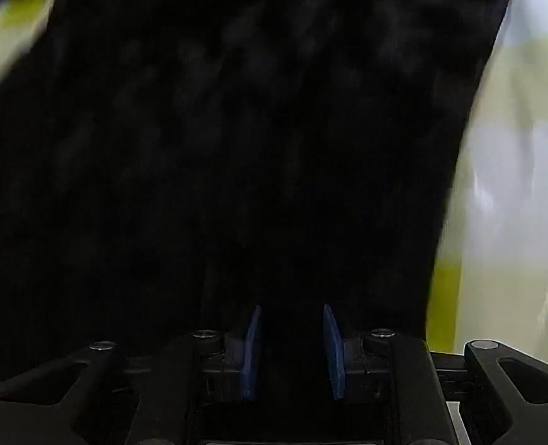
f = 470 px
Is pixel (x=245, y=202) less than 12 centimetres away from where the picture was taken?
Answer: no
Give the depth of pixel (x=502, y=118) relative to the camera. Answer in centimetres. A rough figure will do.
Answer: Roughly 16 centimetres.
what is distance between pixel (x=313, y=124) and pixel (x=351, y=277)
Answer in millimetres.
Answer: Around 56 millimetres.
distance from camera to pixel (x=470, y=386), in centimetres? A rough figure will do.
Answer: Looks like 8 centimetres.
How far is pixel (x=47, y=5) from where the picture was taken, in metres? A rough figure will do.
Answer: Roughly 0.32 metres from the viewpoint.
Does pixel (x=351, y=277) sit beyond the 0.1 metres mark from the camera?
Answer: yes
